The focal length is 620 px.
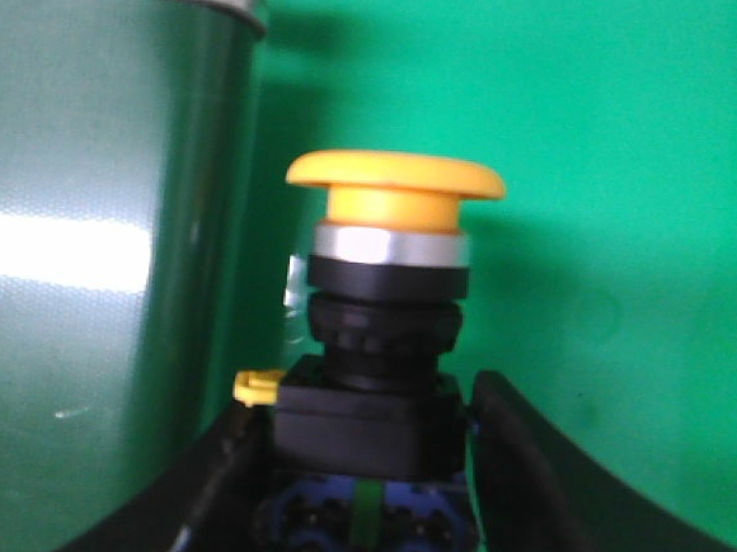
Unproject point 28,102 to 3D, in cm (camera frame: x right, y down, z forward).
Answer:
(-6.5, -3.3, 11.9)

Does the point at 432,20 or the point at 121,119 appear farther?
the point at 432,20

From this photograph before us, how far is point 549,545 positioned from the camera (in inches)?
2.59

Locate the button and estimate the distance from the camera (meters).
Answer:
(392,221), 0.095 meters

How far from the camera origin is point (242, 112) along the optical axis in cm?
13.2

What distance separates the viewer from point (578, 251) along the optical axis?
7.56 inches

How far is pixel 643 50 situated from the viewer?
0.635 ft

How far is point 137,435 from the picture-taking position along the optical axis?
0.394ft

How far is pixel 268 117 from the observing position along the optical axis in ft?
0.617

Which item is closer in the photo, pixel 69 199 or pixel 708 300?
pixel 69 199

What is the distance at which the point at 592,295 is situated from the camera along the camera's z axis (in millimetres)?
192

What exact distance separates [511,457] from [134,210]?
81 millimetres

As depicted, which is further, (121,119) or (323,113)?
(323,113)

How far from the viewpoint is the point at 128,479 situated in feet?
0.392

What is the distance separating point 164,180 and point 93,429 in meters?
0.049

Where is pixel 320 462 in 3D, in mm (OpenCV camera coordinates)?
(-7, 27, 93)

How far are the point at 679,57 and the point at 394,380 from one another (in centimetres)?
15.9

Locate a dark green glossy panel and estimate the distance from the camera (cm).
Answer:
(90, 248), 11.9 cm

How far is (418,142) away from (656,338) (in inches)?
3.68
